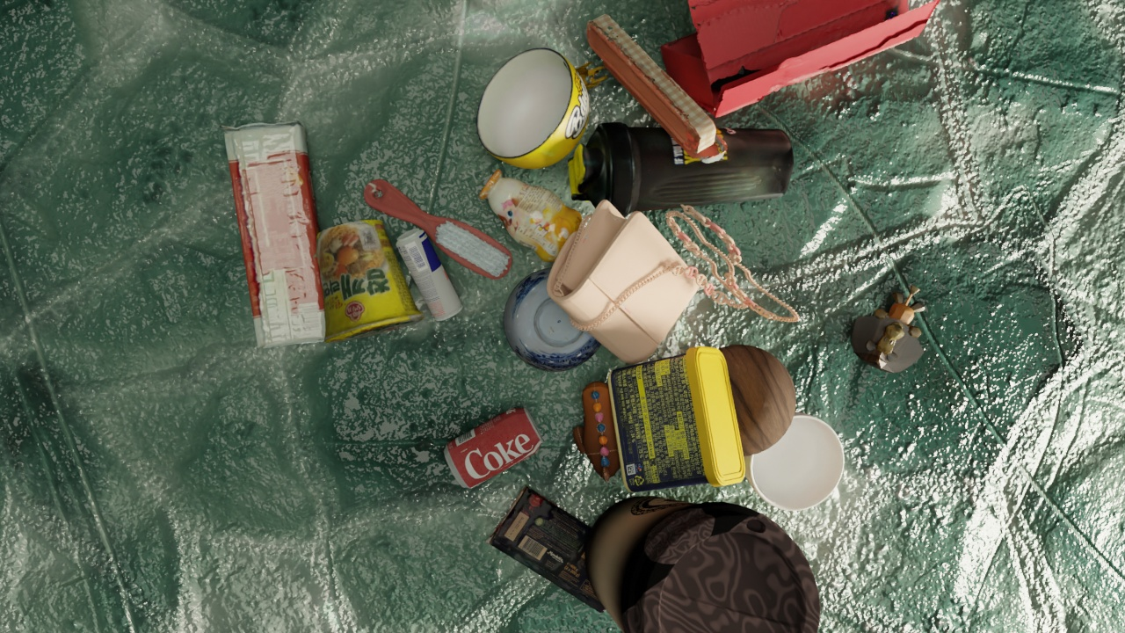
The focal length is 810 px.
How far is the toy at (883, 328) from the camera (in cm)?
87.3
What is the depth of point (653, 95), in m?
0.753
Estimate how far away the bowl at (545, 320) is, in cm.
84.7
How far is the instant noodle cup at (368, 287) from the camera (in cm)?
80.7
